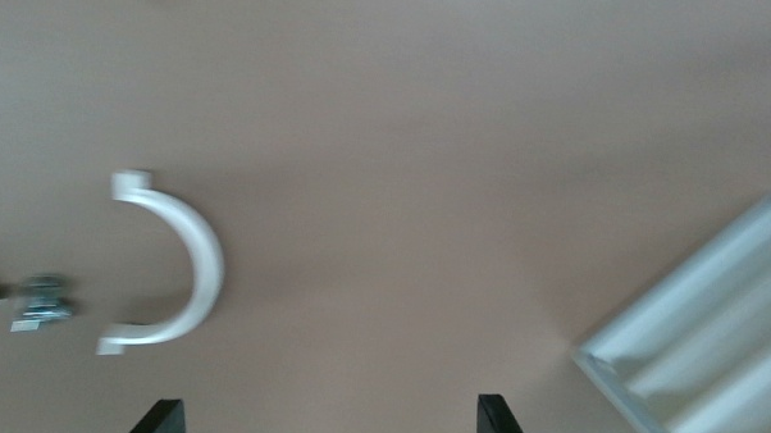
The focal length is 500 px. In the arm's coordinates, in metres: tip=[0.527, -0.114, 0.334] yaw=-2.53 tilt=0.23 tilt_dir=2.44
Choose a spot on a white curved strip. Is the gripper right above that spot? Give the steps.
White curved strip: at (132, 183)
Where the gripper would land: (332, 177)
Offset right in the picture ≈ -0.192 m
Offset up in the picture ≈ 0.001 m
Picture right, in the arm's axes = (cos(yaw), sin(yaw)) = (cos(-2.53), sin(-2.53)) = (-0.819, -0.574)
Picture up, in the arm's axes = (-sin(yaw), cos(yaw)) = (0.574, -0.819)
Move = offset right × picture right + offset up × picture up = -0.192 × (-0.819, -0.574) + 0.001 × (0.574, -0.819) = (0.158, 0.109) m
Goal = tip + move = (0.527, -0.114) + (0.158, 0.109) = (0.685, -0.005) m
Distance to move = √(0.158² + 0.109²) = 0.192 m
Lined up (within 0.02 m)? 0.192 ≥ 0.02, so no
